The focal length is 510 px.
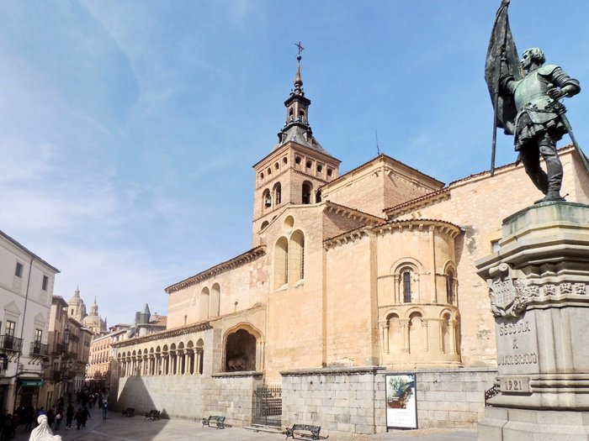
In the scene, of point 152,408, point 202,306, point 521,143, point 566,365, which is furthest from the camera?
point 202,306

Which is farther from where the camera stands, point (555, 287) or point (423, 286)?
point (423, 286)

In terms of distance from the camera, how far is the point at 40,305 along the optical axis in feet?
102

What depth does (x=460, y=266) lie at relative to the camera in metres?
22.5

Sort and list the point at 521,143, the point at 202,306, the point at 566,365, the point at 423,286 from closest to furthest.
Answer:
the point at 566,365, the point at 521,143, the point at 423,286, the point at 202,306

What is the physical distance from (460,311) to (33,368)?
24500 millimetres

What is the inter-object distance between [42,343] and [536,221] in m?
32.3

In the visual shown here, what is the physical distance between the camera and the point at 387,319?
70.9ft

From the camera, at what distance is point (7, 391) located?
2688 cm

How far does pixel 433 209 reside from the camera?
81.3ft

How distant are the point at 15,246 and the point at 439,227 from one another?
21.9m

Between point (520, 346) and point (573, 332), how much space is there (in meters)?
0.55

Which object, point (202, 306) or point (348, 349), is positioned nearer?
point (348, 349)

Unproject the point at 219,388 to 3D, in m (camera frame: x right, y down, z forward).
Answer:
(-3.64, 8.13, 24.72)

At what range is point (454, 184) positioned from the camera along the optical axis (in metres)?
23.5

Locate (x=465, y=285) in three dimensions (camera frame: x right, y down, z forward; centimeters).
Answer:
(738, 279, 2203)

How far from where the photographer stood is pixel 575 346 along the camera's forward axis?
15.8 ft

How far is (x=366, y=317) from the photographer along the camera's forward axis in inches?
867

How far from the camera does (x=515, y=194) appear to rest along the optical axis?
69.9 ft

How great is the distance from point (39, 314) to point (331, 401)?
2173cm

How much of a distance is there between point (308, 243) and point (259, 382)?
7.44m

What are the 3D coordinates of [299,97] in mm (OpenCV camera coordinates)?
(532, -12023, 49719)

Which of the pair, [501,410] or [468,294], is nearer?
[501,410]
